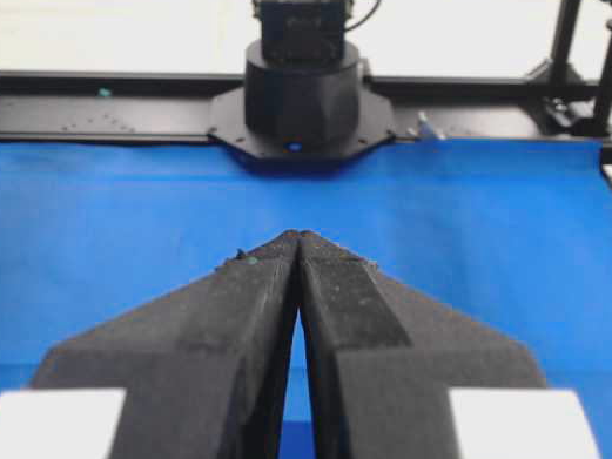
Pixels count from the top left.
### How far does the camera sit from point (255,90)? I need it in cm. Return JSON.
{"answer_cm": 76.6}

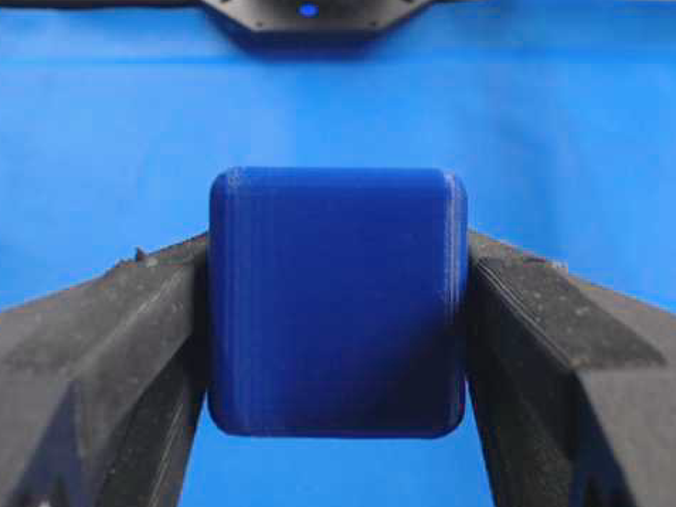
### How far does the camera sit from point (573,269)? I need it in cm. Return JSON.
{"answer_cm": 50.2}

